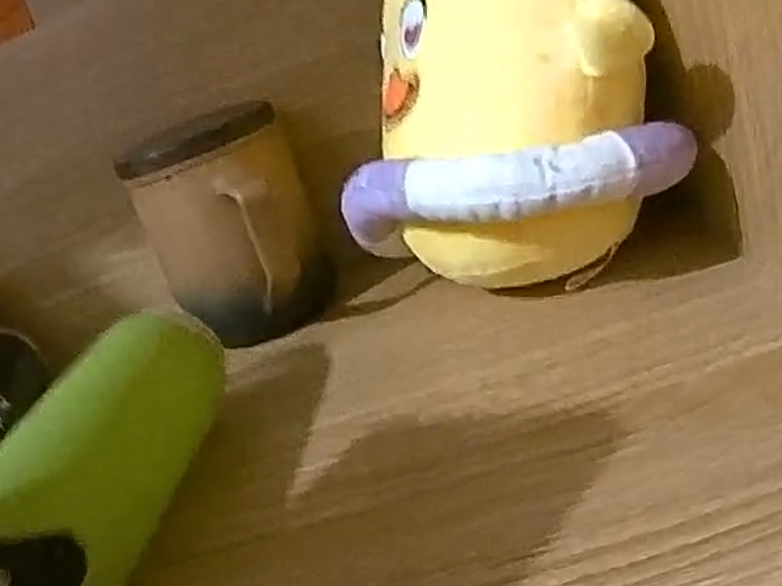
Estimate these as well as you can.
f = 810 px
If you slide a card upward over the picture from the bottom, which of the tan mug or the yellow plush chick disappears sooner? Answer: the tan mug
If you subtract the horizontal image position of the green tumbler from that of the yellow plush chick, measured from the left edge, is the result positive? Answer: yes
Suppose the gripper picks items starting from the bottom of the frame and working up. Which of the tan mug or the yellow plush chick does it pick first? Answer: the tan mug
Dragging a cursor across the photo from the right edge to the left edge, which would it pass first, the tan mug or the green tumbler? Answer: the tan mug
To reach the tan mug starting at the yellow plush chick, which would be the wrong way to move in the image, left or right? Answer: right
